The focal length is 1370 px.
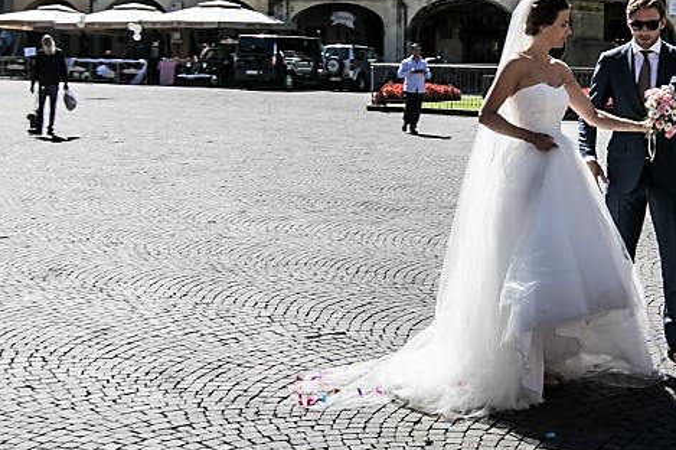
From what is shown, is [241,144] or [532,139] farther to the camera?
[241,144]

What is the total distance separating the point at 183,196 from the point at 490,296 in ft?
24.1

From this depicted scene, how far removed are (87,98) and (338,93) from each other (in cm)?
1026

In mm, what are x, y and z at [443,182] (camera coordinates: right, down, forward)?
(1130, -458, 14741)

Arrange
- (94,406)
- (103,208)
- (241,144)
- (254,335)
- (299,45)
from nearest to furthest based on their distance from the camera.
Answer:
(94,406) → (254,335) → (103,208) → (241,144) → (299,45)

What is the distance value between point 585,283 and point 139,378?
6.63 feet

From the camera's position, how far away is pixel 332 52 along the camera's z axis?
4458cm

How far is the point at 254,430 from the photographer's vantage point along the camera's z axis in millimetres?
5432

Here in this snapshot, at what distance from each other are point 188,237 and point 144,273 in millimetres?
1539

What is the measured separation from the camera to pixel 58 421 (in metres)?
5.52

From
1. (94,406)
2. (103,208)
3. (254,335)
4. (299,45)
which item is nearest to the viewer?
(94,406)

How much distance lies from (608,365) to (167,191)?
25.2 feet

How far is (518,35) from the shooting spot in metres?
6.27

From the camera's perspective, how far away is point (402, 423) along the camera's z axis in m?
5.60

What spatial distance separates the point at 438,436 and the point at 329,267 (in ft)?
12.2

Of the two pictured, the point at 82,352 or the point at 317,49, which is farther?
the point at 317,49

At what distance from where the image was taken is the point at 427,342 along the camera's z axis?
6222 mm

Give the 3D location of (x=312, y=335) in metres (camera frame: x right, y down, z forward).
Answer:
(-0.13, 0.56, 7.09)

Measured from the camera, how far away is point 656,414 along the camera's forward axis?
576cm

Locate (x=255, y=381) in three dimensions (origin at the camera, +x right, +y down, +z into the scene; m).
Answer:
(-0.37, 0.69, 6.17)

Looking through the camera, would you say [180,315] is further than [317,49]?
No

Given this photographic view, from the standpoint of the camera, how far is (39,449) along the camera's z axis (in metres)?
5.15

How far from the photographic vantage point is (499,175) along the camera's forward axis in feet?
19.9
